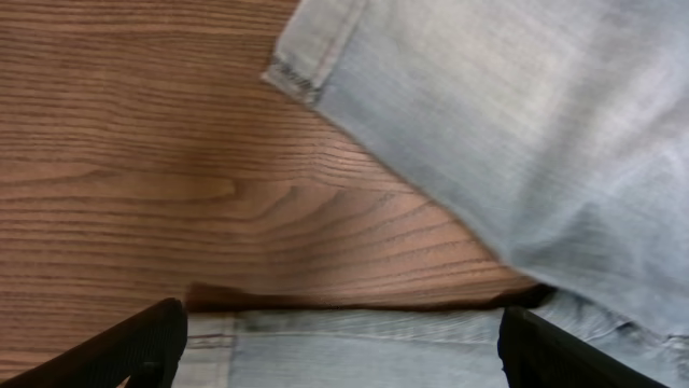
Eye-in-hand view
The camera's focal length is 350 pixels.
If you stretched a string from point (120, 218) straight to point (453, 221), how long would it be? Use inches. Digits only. 8.5
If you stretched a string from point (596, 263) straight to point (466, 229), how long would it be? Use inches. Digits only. 4.0
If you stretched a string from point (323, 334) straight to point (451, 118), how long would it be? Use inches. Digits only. 6.7
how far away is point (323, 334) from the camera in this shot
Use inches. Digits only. 9.4
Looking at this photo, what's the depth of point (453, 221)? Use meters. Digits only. 0.237
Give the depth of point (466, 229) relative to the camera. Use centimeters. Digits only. 23.8
